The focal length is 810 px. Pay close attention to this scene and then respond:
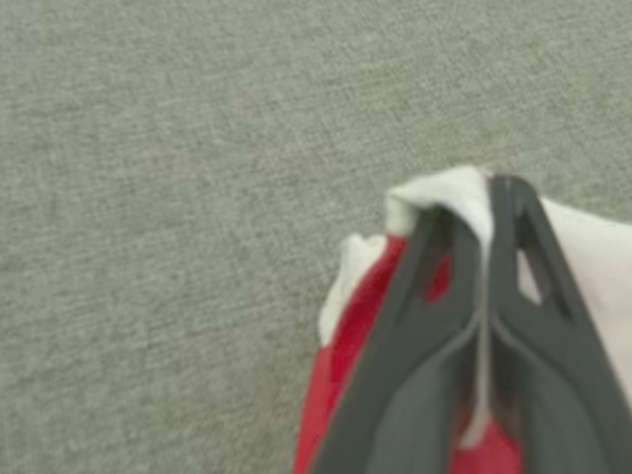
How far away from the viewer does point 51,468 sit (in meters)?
0.12

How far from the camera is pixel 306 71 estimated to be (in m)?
0.17

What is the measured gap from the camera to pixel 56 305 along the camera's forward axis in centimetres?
13.4

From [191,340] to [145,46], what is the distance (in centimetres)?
7.5

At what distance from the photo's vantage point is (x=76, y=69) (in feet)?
0.56

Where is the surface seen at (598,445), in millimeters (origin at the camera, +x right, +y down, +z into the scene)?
(24, 18, 66)

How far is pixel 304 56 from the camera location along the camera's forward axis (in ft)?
0.57

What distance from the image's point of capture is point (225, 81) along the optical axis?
0.17 meters

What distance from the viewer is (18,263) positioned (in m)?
0.14

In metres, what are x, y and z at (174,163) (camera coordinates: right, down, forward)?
(-0.025, -0.014, 0.152)

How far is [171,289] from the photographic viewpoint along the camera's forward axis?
0.443 feet

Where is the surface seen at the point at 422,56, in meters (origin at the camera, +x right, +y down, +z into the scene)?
(0.023, -0.040, 0.173)

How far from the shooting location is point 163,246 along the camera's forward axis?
0.14m

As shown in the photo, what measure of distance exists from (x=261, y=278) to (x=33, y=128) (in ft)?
0.18
